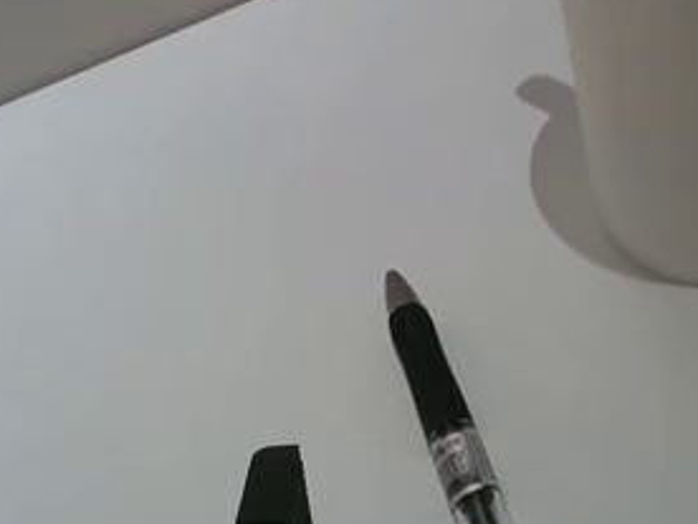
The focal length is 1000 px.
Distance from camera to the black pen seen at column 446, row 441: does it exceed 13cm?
yep
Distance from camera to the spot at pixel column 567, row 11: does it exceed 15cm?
yep
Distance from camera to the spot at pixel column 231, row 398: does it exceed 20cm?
yep
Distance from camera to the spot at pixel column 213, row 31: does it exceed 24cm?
yep
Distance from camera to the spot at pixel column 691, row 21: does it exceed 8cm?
yep
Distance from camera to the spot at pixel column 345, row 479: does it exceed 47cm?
nope
